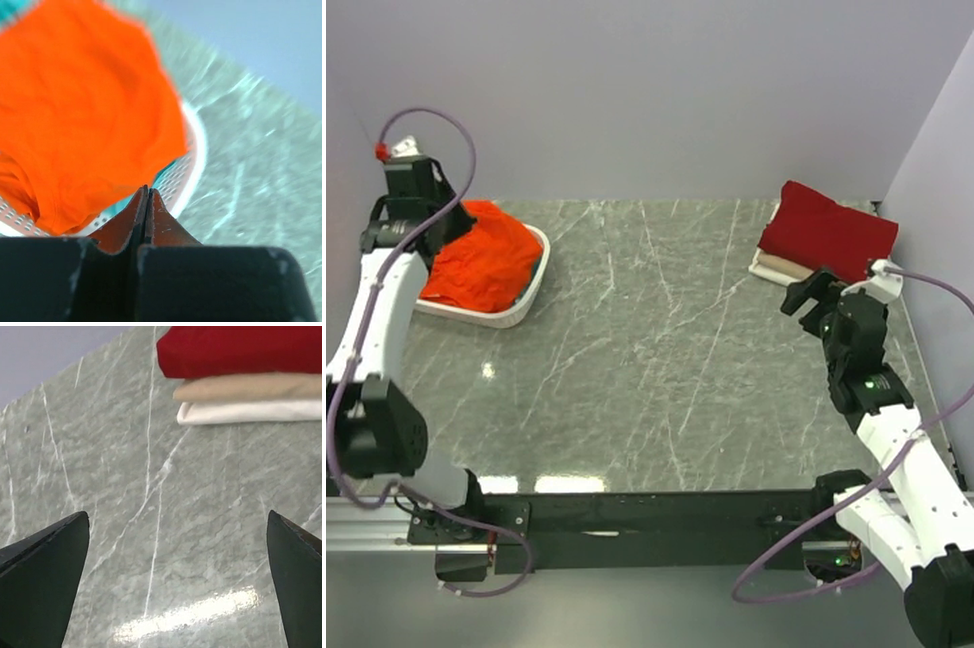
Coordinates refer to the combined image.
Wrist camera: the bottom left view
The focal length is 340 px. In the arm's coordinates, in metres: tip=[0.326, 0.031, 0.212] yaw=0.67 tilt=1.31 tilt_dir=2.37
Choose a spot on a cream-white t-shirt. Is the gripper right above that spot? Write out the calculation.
Cream-white t-shirt: at (302, 410)
Where the gripper would land: (282, 575)
Offset right in the image ~ 0.043 m
Offset up in the image ~ 0.155 m
Image right, in the arm's axes = (cos(yaw), sin(yaw)) = (cos(0.67), sin(0.67)) = (0.784, 0.621)
Image up, in the arm's axes = (-sin(yaw), cos(yaw)) = (-0.621, 0.784)
Move = offset right * image right + offset up * image up = 0.043 * (0.784, 0.621) + 0.155 * (-0.621, 0.784) = (-0.063, 0.148) m
Goal = tip + move = (0.326, 0.031) + (-0.063, 0.148) = (0.263, 0.179) m
Length of the move = sqrt((-0.063)**2 + 0.148**2) = 0.161 m
Lined up (within 0.02 m)? 0.161 >= 0.02, so no
